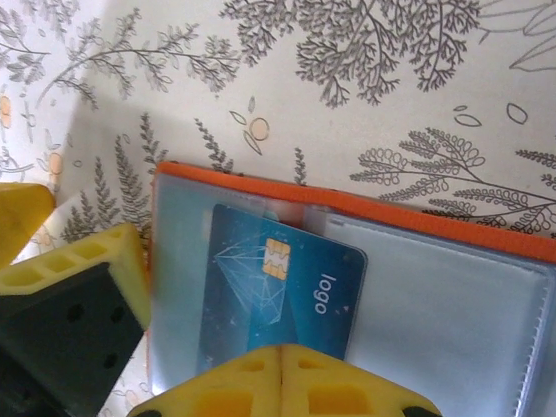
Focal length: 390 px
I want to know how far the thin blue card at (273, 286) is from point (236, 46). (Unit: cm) About 7.9 centimetres.
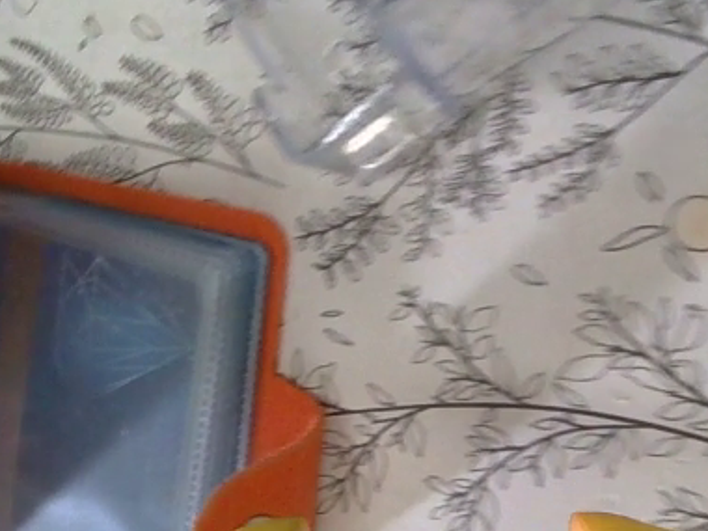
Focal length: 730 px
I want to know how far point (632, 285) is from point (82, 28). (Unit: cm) About 11.7 centimetres.
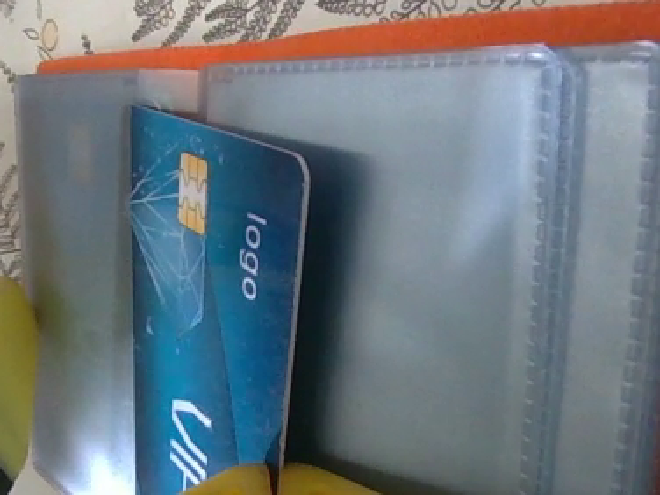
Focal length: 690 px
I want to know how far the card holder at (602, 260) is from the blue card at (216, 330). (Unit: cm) About 5.4 centimetres.
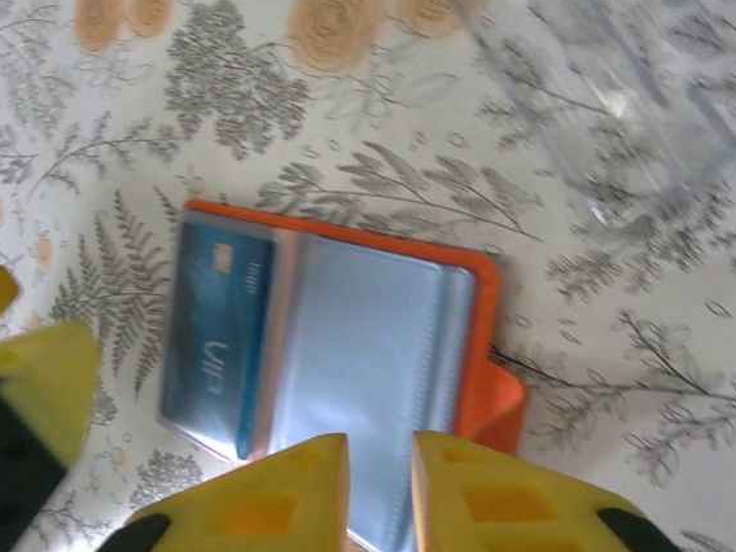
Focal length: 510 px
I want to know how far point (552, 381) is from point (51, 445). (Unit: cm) About 14.1 centimetres.
